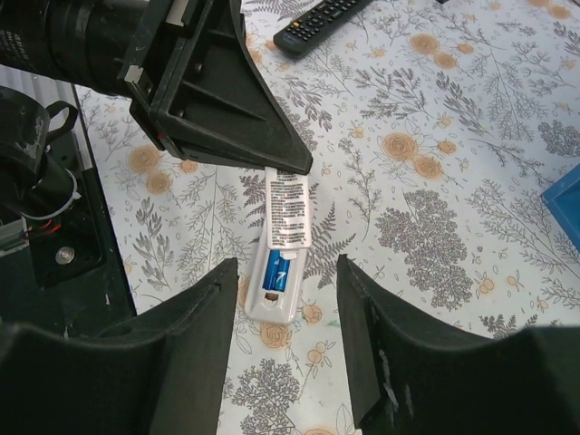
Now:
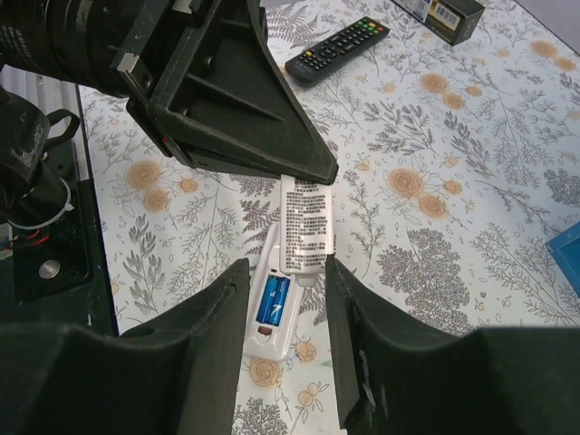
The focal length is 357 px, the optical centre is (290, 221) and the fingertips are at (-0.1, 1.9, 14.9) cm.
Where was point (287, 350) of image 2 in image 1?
[294, 313]
